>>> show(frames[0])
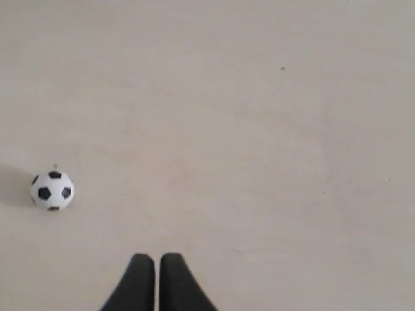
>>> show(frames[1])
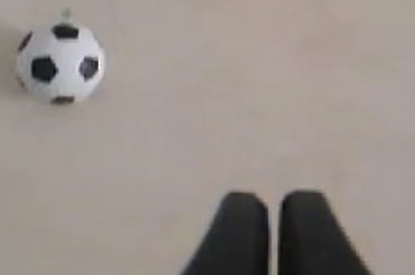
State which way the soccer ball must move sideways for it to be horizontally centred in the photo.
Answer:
Right.
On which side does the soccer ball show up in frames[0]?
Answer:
Left.
